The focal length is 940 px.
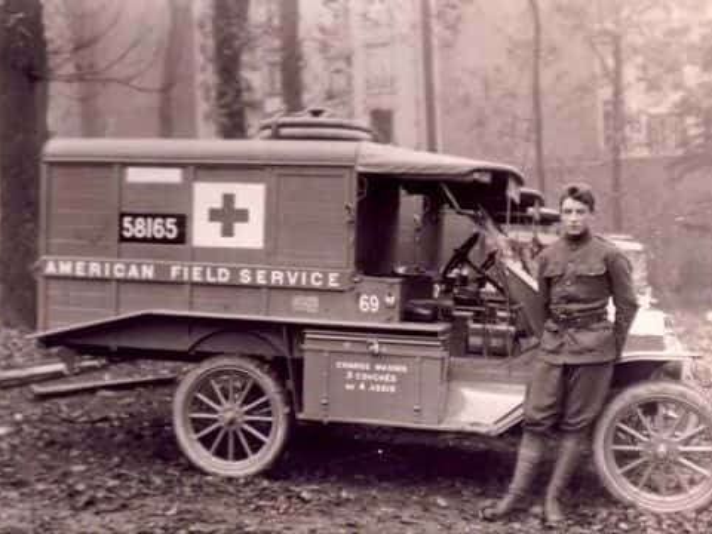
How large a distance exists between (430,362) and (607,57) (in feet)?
8.64

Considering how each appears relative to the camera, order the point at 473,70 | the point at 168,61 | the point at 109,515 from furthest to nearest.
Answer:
the point at 473,70, the point at 168,61, the point at 109,515

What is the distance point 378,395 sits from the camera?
480cm

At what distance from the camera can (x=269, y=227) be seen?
494 cm

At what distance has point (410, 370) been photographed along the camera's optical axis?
4.76 metres

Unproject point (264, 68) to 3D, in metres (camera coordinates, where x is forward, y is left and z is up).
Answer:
(5.91, 0.57, 1.24)

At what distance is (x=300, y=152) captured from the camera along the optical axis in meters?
4.89

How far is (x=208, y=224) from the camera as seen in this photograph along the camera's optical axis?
4.99m

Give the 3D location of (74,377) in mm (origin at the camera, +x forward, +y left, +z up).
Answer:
(6765, 2012, -791)

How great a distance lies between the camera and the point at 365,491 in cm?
493

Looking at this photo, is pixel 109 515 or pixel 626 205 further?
pixel 626 205

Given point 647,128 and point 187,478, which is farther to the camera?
point 647,128

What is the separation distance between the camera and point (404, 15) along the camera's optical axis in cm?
519

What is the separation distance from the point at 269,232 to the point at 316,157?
1.51ft

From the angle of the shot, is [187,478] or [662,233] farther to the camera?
[662,233]

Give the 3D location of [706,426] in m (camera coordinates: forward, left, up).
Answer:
(4.54, -1.70, -0.77)

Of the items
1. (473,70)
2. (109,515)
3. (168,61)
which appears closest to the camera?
(109,515)

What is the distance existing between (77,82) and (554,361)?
3098 millimetres

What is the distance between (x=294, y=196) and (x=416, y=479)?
5.54ft

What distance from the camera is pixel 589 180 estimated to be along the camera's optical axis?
6.90 metres

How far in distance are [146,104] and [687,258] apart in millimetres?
4062

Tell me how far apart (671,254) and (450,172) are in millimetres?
3177

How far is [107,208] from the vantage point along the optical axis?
511 centimetres
